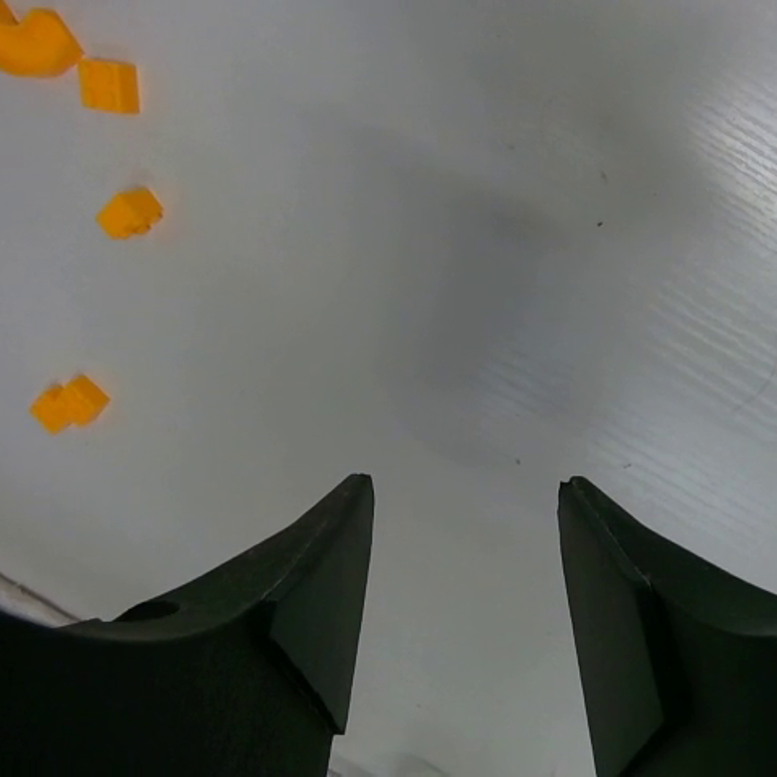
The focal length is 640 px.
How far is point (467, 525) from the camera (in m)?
0.265
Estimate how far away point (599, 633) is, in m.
0.105
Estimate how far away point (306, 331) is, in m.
0.247
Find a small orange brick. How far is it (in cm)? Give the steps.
Pixel: (106, 81)
Endpoints: (79, 83), (137, 89)
Apparent size = sqrt((137 - 79)^2 + (89 - 83)^2) = 58 px
True size: about 2.0 cm
Depth = focal length * true size / apparent size = 640 * 2.0 / 58 = 22.1 cm
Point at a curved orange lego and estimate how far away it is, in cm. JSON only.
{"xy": [38, 47], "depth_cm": 22.1}
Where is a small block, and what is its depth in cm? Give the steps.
Pixel: (84, 400)
Endpoints: (66, 384), (97, 415)
Apparent size = sqrt((97 - 66)^2 + (415 - 384)^2) = 44 px
True size: about 1.9 cm
Depth = focal length * true size / apparent size = 640 * 1.9 / 44 = 27.6 cm
